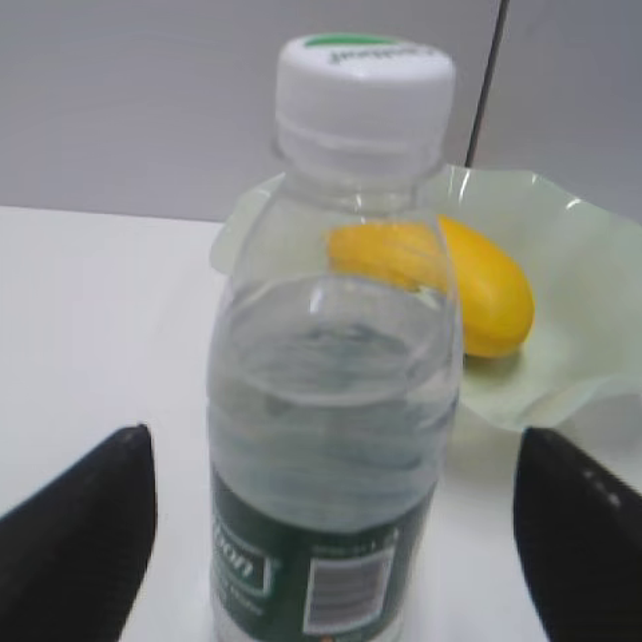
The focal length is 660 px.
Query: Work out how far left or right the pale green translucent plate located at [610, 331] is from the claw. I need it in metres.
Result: From here, 0.130 metres right.
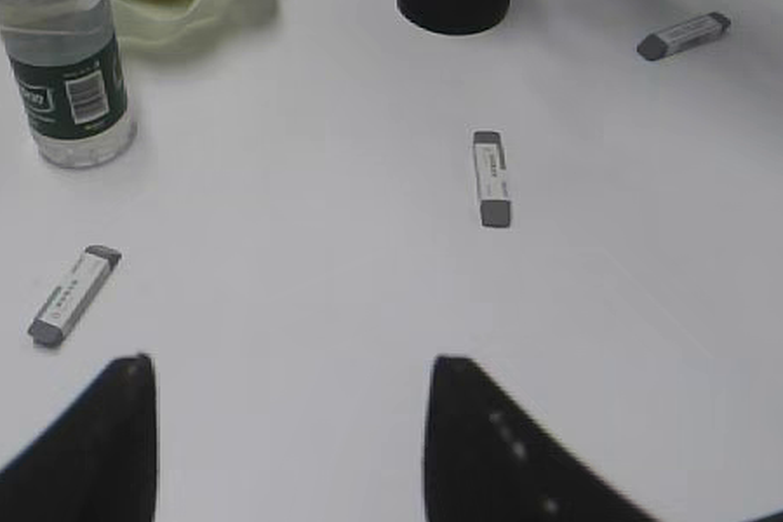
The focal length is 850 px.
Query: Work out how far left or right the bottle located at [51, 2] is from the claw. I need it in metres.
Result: From here, 0.114 metres left.
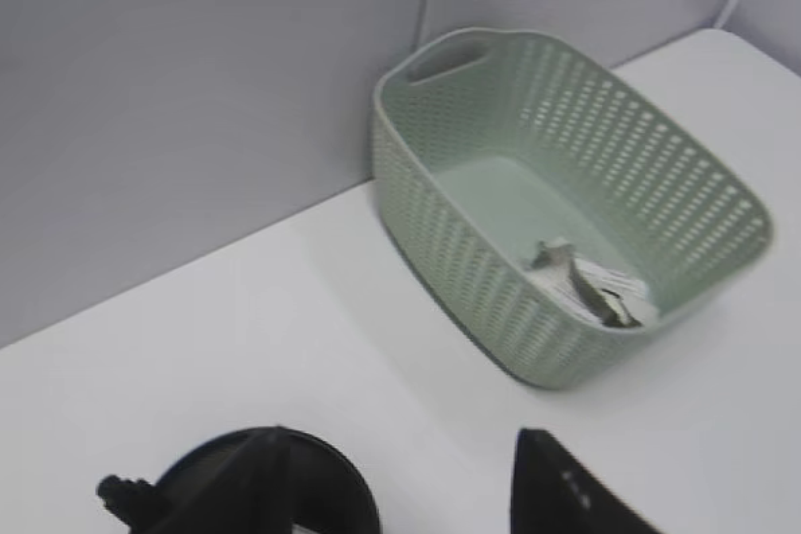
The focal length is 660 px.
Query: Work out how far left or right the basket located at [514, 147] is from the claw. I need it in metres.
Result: From here, 0.084 metres right.
